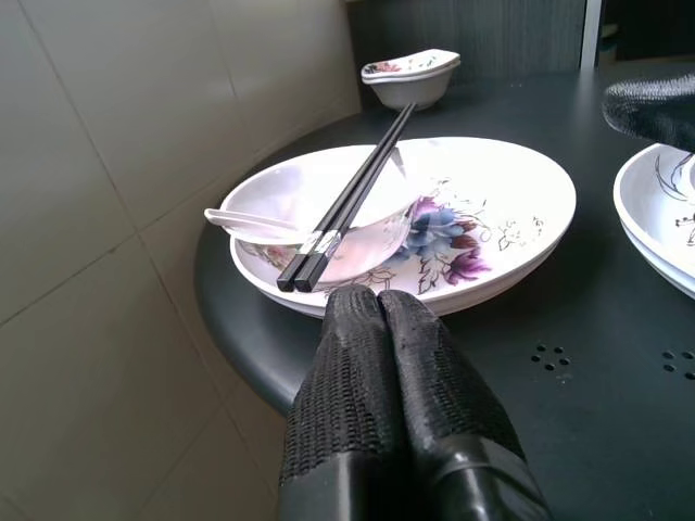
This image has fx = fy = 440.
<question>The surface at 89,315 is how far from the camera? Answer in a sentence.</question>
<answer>The surface at 89,315 has a depth from the camera of 34.9 centimeters.</answer>
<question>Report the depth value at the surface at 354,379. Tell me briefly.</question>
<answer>The depth of the surface at 354,379 is 6.5 centimeters.</answer>
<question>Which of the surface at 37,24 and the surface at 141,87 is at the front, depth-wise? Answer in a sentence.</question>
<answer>In this photo, of the surface at 37,24 and the surface at 141,87, the one closer to the camera is the surface at 37,24.</answer>
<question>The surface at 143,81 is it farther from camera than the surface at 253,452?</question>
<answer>no</answer>
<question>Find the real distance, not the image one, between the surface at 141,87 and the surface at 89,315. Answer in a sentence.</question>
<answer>Taking depth into account, the surface at 141,87 and the surface at 89,315 are 19.9 centimeters apart.</answer>
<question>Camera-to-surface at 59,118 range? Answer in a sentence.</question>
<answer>The surface at 59,118 appears at a camera distance of 32.1 centimeters.</answer>
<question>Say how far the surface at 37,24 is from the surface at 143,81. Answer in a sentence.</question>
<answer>The actual distance between the surface at 37,24 and the surface at 143,81 is close to 8.6 centimeters.</answer>
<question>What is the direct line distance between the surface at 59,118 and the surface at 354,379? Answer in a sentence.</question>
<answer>The 3D distance between the surface at 59,118 and the surface at 354,379 comes to 35.6 centimeters.</answer>
